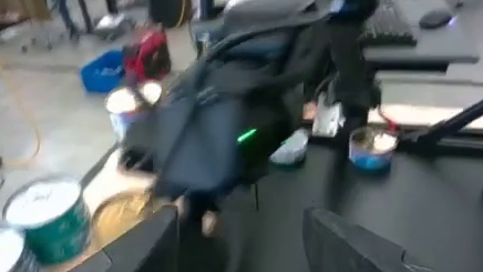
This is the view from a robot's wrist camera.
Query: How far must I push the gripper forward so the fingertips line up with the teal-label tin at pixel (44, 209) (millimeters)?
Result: 251
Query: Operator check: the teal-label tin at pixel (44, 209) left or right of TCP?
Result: left
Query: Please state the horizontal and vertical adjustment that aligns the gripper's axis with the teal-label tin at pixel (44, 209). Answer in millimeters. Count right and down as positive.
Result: [-191, 132]
